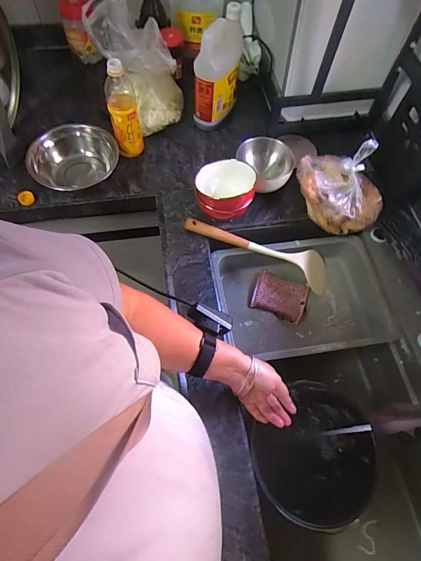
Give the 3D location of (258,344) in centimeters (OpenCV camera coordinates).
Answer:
(10.4, 13.8, 72.9)

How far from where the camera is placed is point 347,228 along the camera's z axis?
73.7cm

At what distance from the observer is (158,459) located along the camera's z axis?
311mm

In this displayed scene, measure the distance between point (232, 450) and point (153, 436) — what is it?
26.7 cm

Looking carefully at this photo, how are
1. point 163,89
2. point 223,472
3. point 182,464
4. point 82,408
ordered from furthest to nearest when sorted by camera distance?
point 163,89
point 223,472
point 182,464
point 82,408

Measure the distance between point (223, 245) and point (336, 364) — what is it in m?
0.422

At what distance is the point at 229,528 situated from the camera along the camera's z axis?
1.622ft

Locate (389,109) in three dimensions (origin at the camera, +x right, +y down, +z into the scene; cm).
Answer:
(45.9, -43.6, 86.7)

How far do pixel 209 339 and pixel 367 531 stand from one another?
21.73 inches

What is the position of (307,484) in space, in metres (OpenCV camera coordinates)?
(0.170, 0.356, 0.593)

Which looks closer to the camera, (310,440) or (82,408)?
(82,408)

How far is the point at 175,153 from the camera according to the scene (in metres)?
0.855

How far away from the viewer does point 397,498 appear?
0.700 m

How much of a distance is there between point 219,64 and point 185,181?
28.2 centimetres

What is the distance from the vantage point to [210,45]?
748 mm

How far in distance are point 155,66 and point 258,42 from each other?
0.517 m

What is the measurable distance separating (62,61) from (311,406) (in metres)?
1.266

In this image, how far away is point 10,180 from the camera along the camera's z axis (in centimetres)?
80.1

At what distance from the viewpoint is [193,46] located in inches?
43.07

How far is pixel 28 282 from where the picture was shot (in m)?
0.248

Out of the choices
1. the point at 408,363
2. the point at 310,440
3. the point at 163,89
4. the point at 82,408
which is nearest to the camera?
the point at 82,408

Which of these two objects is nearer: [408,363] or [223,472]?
[223,472]
